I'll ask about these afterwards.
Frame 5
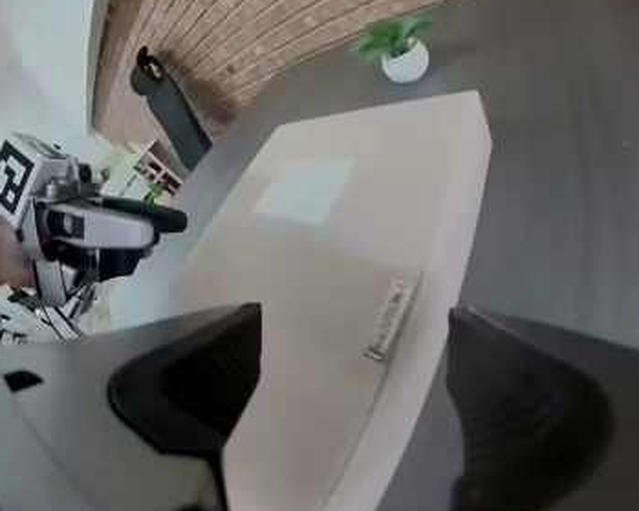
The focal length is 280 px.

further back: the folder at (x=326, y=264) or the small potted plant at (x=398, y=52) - The small potted plant.
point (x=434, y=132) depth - 15.8 cm.
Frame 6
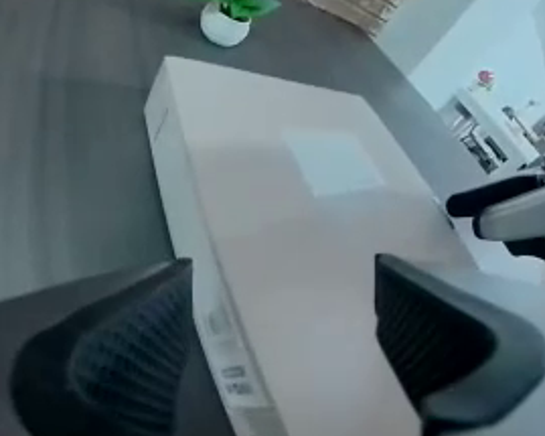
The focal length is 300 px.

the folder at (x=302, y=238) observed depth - 17.8 cm.
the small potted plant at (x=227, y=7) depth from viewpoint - 28.3 cm.
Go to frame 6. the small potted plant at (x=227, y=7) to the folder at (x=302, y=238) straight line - 27.3 cm.
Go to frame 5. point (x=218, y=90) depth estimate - 104.3 cm.
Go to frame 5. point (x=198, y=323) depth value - 7.7 cm.
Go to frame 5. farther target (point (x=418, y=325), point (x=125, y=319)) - Point (x=125, y=319).
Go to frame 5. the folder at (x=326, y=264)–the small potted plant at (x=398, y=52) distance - 28.1 cm.
